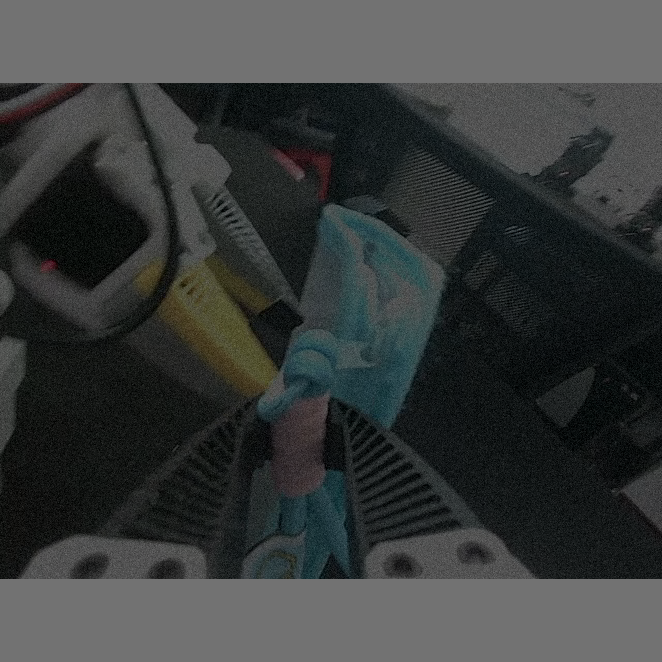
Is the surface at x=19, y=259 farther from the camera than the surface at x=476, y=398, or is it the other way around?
The surface at x=476, y=398.

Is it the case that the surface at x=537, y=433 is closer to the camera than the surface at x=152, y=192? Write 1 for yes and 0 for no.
0

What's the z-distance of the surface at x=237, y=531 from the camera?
90 millimetres.

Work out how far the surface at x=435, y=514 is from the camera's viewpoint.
87 millimetres.

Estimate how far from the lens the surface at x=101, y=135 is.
112 millimetres.

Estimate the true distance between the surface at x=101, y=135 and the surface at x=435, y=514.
112 millimetres.

